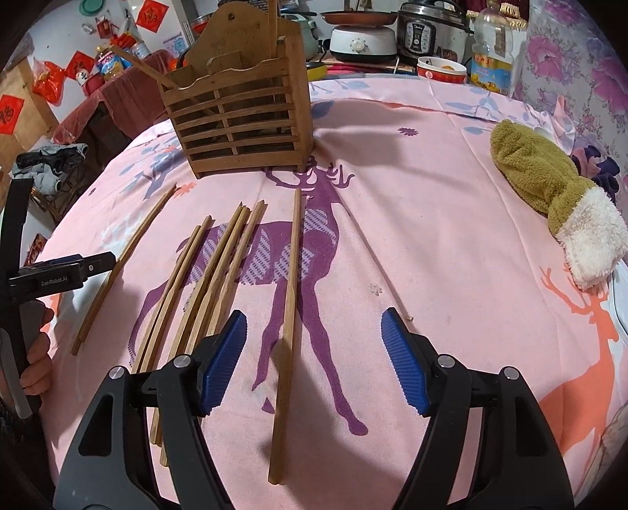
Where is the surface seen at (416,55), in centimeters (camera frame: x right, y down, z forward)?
(32.1, -61.6, 52.3)

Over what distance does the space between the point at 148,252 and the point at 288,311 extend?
159 millimetres

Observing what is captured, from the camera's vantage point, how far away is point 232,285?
161 mm

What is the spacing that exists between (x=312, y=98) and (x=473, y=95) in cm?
32.4

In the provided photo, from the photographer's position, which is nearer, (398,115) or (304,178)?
(304,178)

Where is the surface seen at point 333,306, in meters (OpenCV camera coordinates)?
(0.012, 0.033, 0.141)

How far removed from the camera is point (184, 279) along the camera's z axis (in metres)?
0.170

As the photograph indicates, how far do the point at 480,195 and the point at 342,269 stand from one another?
0.152 metres

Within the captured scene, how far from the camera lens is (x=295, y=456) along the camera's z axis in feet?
0.301

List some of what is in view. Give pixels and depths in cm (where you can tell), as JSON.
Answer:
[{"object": "single chopstick", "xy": [288, 334], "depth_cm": 13.4}, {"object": "oil bottle", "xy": [492, 51]}, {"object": "slatted wooden holder", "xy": [235, 117], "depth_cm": 19.8}]

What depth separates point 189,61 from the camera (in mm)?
189

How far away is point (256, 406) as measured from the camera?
0.365ft

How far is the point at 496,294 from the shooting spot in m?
0.127

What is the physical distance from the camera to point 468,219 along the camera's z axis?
16.7 centimetres

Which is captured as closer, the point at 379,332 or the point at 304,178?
the point at 379,332

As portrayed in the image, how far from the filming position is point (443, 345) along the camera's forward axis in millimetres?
116

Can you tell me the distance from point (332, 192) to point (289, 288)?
96 mm

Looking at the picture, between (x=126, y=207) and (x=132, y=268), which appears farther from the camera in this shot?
(x=126, y=207)
